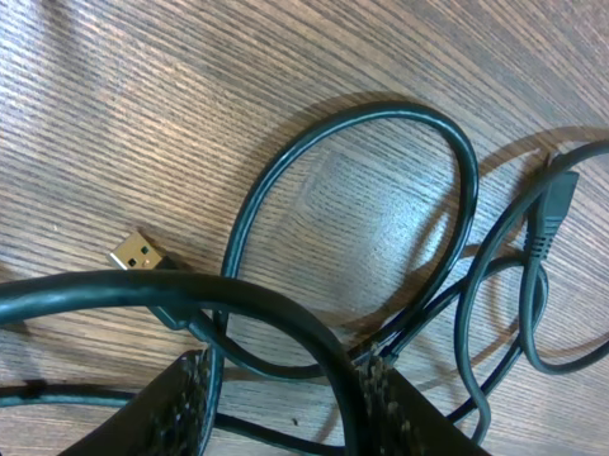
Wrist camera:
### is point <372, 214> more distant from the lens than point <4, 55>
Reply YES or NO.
YES

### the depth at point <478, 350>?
8.4 inches

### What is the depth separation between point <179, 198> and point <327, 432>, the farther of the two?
3.0 inches

